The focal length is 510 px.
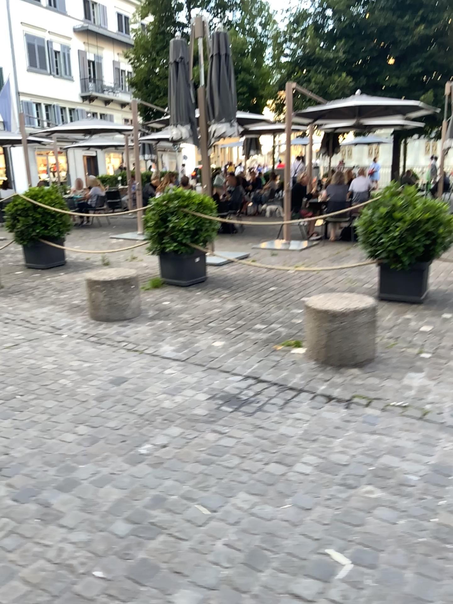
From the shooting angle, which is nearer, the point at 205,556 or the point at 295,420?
the point at 205,556

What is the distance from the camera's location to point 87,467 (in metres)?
2.31

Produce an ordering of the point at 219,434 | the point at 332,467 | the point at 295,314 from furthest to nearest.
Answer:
the point at 295,314 > the point at 219,434 > the point at 332,467

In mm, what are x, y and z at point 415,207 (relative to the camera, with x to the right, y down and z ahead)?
(1823, -843, 4875)

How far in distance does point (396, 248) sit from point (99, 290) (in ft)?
9.19

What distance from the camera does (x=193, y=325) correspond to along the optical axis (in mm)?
4469

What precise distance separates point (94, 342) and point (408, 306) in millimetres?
2896

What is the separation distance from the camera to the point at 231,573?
65.9 inches

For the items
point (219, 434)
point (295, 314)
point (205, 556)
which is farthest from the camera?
point (295, 314)

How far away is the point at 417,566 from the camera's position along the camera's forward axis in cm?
170

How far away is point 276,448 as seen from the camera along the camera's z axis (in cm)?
245

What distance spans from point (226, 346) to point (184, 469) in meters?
1.70

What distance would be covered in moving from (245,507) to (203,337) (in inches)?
87.1

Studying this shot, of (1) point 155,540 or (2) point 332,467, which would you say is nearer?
(1) point 155,540

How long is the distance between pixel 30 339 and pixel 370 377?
2.65 m

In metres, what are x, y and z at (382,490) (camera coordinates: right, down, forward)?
(0.65, 0.81, 2.11)

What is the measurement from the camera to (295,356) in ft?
12.1

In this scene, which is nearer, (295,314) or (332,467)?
(332,467)

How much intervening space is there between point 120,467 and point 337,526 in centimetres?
99

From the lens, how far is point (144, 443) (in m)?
2.51

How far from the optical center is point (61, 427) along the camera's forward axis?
8.84 feet

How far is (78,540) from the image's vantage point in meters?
1.85

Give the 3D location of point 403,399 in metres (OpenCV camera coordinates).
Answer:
(1.05, 0.61, 2.98)
